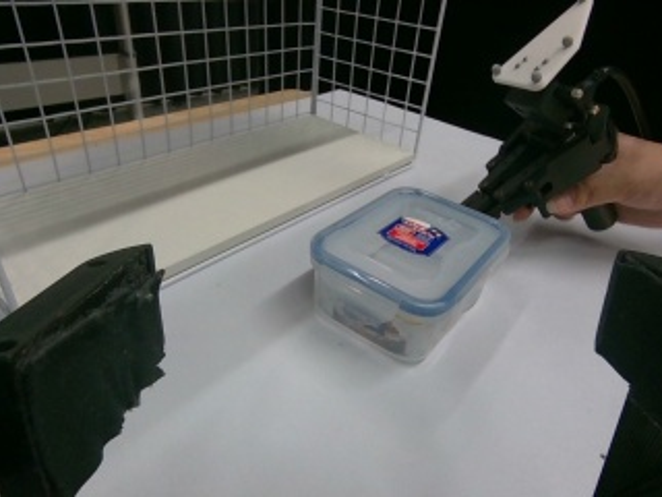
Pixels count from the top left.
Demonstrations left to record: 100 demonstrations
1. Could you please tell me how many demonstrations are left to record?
There are 100 demonstrations left to record.
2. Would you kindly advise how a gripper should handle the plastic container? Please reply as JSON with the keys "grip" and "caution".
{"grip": "Hold it by two opposite sides of the body, below the lid", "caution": "Keep it level and avoid pulling on the lid, as there is something inside"}
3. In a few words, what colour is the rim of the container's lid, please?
Translucent blue
4. From where this photo was taken, how far away is the spot at pixel (x=530, y=179)? Measure in cm. Round it.
Around 32cm.
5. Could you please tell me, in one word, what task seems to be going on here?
Grasping
6. what depth is the box @ (x=410, y=266) at
Measure in cm. Round it.
Around 25cm.
